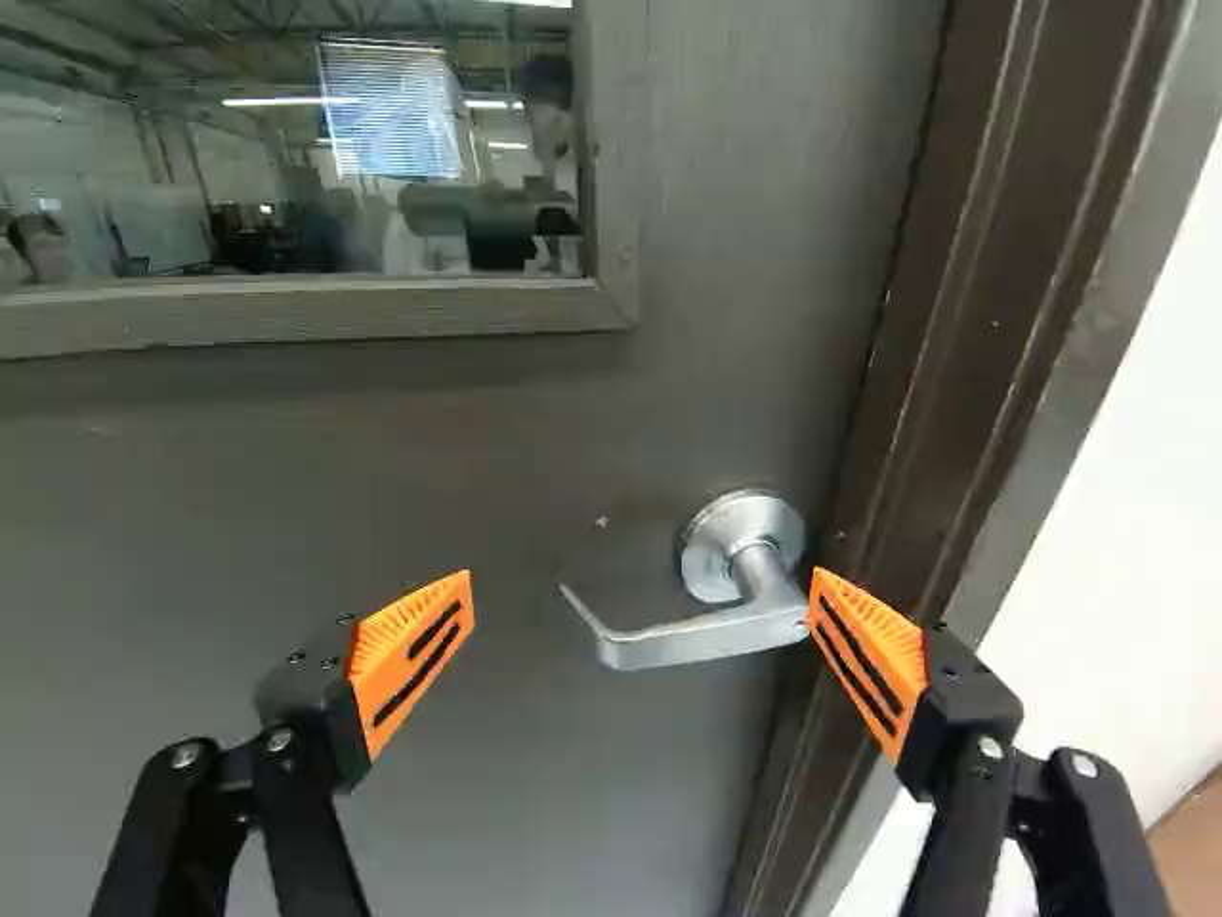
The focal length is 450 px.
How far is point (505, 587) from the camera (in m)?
0.272
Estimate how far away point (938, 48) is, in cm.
19.1
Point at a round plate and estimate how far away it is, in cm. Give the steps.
Location: (745, 516)
Edges: (683, 574), (795, 512)
Apparent span = sqrt((795 - 683)^2 + (574 - 512)^2) = 128 px
Actual span: about 8.0 cm
Depth = focal length * actual span / apparent span = 450 * 8.0 / 128 = 28.1 cm
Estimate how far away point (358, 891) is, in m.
0.077
